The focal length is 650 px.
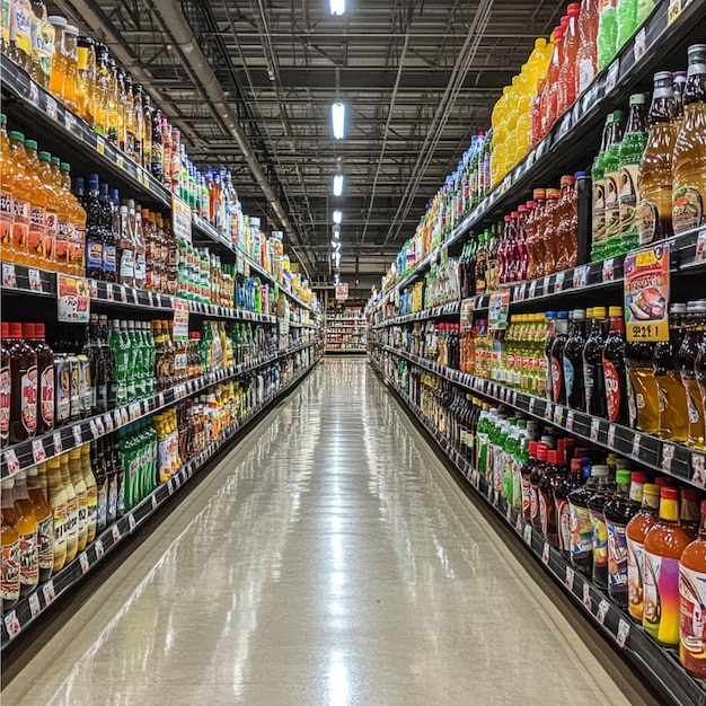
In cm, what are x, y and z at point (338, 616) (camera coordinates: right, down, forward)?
(-5, 93, 230)

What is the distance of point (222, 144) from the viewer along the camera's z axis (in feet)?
49.1

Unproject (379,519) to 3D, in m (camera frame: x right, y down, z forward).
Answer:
(0.14, 0.91, 3.55)

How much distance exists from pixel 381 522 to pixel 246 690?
174 centimetres

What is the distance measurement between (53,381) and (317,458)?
3338 mm

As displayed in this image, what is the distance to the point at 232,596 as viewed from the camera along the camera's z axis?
8.11 feet

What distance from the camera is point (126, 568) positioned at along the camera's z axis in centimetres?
273

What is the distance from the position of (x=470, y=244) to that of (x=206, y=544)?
2.52m

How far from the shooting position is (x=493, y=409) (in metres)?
3.61

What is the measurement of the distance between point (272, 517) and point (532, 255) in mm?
1944

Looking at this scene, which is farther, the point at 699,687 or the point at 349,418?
the point at 349,418

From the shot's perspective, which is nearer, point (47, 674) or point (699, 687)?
point (699, 687)

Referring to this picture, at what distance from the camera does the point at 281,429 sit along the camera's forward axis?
6.92 meters

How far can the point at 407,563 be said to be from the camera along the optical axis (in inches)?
112

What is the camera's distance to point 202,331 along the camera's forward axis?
4758 millimetres

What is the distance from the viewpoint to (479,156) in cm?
387

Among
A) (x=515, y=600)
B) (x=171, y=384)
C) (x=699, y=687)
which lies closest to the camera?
(x=699, y=687)

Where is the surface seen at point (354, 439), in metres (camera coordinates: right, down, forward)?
(0.02, 0.83, 6.27)

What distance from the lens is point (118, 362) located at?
109 inches

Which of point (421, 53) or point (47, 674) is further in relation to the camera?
point (421, 53)

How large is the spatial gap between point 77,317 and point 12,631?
37.6 inches

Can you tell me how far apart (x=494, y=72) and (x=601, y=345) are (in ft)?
33.6

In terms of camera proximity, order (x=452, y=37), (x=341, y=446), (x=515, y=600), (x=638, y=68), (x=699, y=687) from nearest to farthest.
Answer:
(x=699, y=687)
(x=638, y=68)
(x=515, y=600)
(x=341, y=446)
(x=452, y=37)
